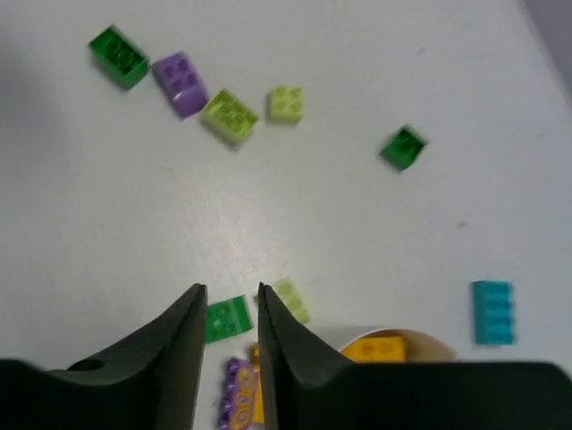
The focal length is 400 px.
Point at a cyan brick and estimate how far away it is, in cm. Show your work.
Position in the image: (493, 310)
Endpoints: (491, 281), (495, 345)
Span in pixels = sqrt((495 - 491)^2 + (345 - 281)^2) = 64 px
True span ≈ 6.3 cm
Distance from the camera = focal length * true span / span in pixels = 400 * 6.3 / 64 = 39.4 cm
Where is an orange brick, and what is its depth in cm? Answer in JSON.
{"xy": [374, 350], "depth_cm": 29.9}
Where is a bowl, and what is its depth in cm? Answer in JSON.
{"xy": [427, 343], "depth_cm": 30.3}
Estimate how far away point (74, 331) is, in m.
0.342
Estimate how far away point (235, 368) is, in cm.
33.3
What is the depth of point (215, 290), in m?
0.369
